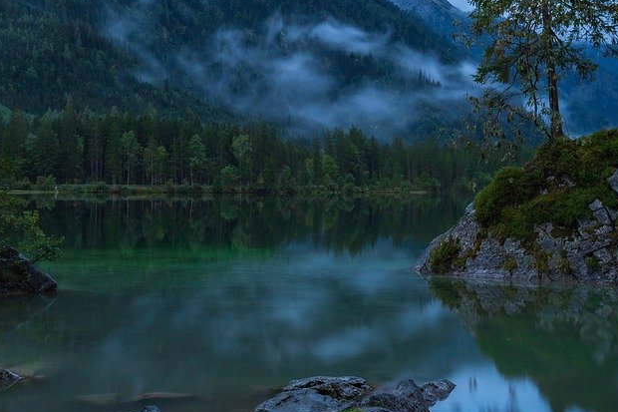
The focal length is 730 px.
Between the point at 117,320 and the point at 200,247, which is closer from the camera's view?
the point at 117,320

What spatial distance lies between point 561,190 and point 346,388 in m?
21.2

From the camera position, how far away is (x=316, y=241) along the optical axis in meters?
53.8

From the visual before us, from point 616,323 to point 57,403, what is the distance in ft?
53.3

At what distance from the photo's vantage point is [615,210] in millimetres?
31157

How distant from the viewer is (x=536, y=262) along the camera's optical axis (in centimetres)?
3192

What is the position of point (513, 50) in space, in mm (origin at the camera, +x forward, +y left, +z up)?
(36364, -10287, 7860)

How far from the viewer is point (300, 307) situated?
1011 inches

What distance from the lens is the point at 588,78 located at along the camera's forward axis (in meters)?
35.3

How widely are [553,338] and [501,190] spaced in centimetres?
1436

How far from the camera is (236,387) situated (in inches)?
619

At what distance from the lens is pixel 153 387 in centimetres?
1552

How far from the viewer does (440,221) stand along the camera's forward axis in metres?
79.9

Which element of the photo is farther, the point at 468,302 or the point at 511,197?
the point at 511,197

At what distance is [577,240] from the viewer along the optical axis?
31462 mm

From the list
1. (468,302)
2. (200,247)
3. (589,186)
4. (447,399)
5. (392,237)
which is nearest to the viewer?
(447,399)

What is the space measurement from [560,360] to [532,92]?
2140 centimetres

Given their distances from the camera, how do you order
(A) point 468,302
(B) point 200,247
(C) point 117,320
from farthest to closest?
(B) point 200,247 → (A) point 468,302 → (C) point 117,320

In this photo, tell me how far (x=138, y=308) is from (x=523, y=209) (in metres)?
17.9

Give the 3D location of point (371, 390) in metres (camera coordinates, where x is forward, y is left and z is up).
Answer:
(14.95, -1.21, -3.60)

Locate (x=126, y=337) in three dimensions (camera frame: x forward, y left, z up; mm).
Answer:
(20212, 5013, -3545)

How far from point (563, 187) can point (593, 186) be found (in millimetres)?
1303
